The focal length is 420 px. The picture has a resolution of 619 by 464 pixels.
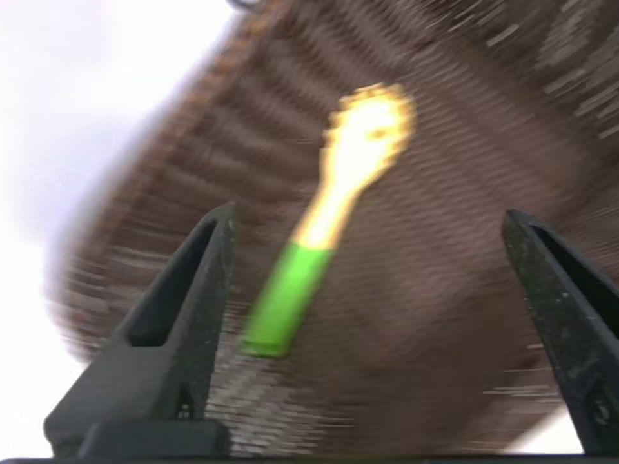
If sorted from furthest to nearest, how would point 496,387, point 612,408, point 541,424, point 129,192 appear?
point 129,192
point 496,387
point 541,424
point 612,408

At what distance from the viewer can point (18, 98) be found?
32.6 centimetres

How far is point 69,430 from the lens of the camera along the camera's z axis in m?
0.067

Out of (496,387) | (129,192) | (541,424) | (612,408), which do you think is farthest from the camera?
(129,192)

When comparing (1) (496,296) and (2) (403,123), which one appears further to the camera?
(2) (403,123)

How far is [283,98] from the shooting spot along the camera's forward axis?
22.9 centimetres

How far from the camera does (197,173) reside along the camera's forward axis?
221mm

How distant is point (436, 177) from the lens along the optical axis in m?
0.244

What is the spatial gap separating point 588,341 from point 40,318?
1.216 ft

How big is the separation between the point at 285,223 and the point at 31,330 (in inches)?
9.00

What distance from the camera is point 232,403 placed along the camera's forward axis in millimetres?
239

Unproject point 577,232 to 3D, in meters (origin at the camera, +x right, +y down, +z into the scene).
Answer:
(0.131, 0.000, 0.193)

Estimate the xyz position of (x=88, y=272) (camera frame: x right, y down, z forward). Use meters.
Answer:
(-0.112, 0.021, 0.219)

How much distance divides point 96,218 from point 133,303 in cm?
5.6

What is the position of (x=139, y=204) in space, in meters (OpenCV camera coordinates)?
(-0.084, -0.014, 0.213)

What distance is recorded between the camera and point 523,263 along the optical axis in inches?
4.44

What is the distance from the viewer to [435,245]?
24.0cm

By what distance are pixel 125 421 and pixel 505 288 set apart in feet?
0.623

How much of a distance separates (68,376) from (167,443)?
337 millimetres

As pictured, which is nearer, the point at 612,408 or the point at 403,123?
the point at 612,408

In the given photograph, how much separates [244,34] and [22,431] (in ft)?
1.181

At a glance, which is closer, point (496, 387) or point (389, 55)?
point (496, 387)

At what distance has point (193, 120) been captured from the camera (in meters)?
0.197
